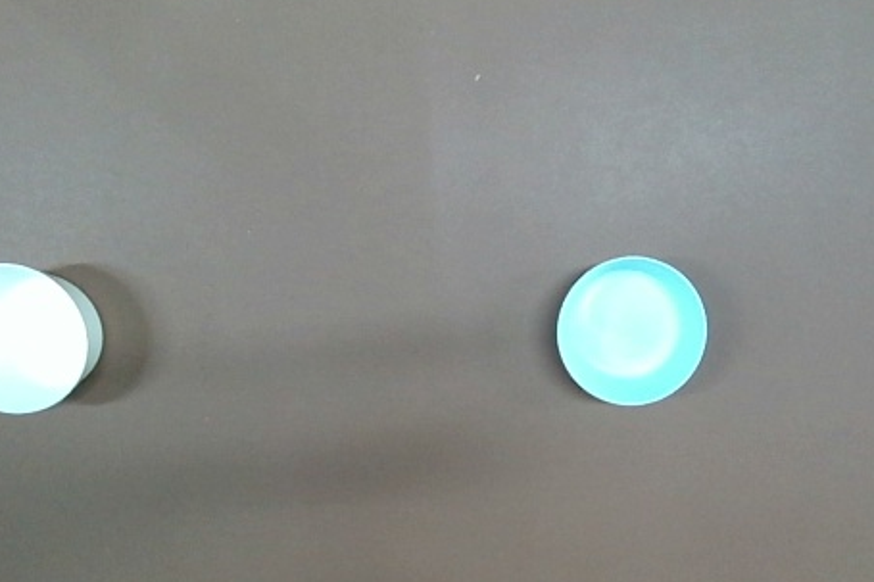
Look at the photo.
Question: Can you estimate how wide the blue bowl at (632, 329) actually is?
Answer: 12.3 centimetres

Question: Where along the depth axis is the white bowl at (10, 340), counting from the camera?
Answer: Approximately 59.7 centimetres.

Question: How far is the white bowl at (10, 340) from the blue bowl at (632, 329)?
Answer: Best guess: 50.7 centimetres.

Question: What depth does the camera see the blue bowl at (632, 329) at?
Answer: About 62.0 centimetres.

